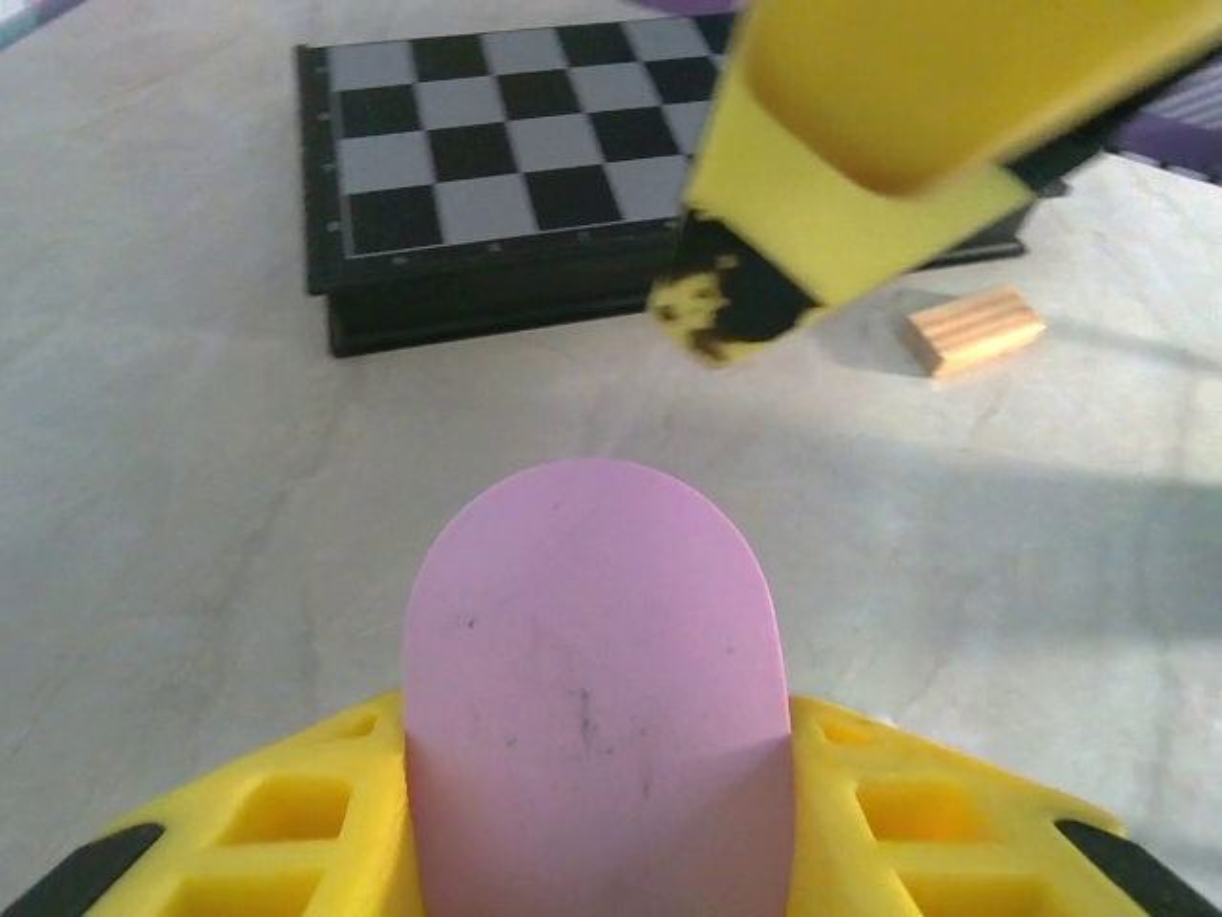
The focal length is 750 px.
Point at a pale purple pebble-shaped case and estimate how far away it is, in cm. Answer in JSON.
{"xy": [596, 705], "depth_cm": 7.4}
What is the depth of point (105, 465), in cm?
30.1
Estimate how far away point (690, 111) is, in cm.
37.7
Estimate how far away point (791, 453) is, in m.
0.32
